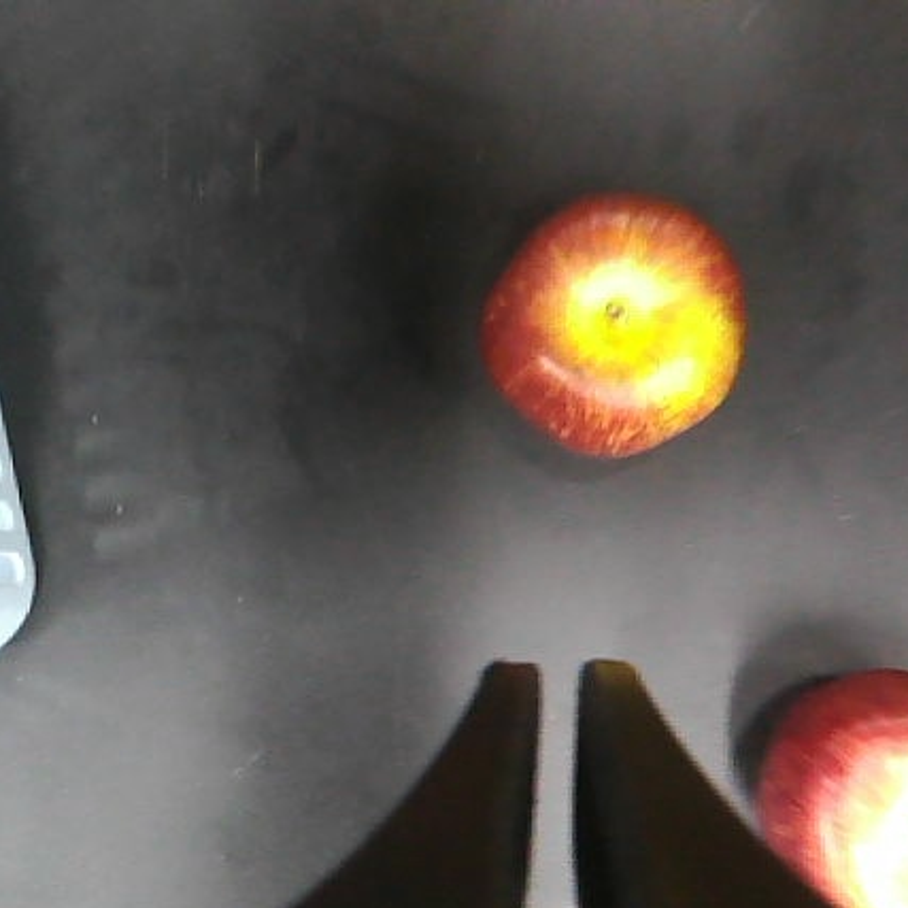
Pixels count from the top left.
- width of the apple @ (615, 313) in scene: 75 mm
